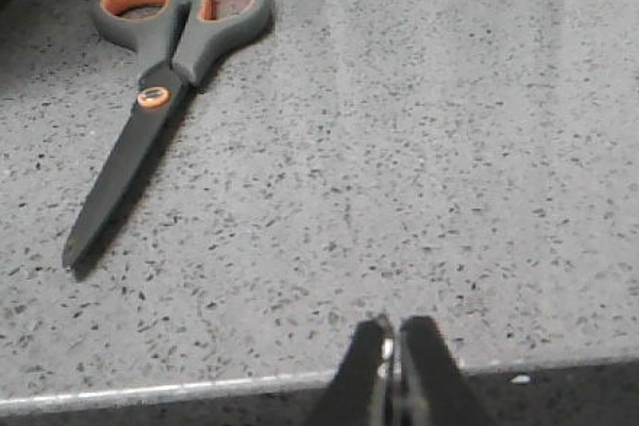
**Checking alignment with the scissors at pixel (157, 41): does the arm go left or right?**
left

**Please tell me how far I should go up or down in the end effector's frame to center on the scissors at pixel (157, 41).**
up 22mm

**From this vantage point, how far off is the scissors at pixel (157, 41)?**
around 281mm

